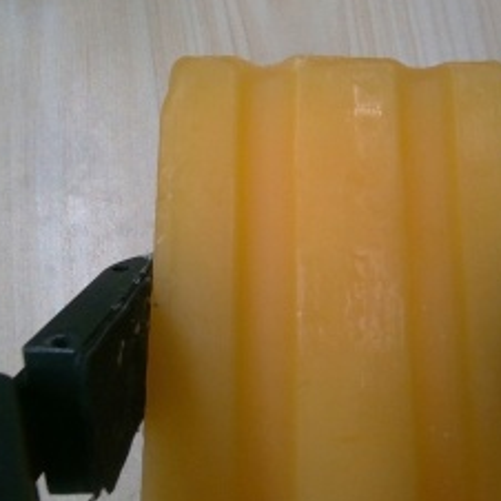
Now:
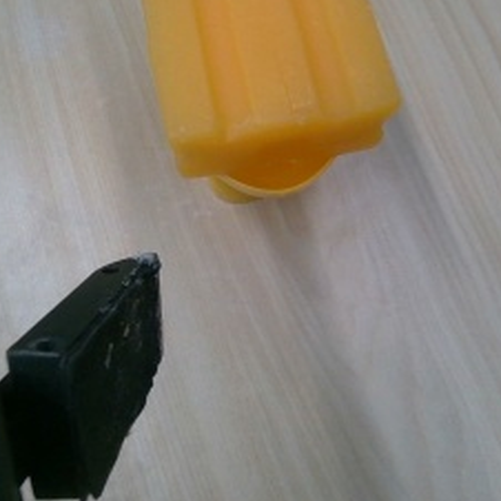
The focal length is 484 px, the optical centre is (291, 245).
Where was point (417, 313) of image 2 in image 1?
out of view
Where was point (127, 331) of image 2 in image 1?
on the gripper
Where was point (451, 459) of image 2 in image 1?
out of view
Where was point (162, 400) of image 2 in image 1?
out of view
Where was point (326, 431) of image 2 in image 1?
out of view
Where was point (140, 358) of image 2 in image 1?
on the gripper
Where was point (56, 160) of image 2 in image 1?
hidden
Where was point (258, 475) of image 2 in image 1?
out of view
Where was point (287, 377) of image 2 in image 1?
out of view
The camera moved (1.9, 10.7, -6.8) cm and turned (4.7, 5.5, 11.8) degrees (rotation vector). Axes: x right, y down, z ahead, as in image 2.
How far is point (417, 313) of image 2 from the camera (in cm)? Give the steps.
Same point in image 1: out of view, so can't triangulate
Depth by eye ≈ 21.7 cm
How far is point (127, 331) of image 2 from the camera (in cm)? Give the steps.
Same point in image 1: it moves with the camera, so can't triangulate
Depth by eye ≈ 8.0 cm
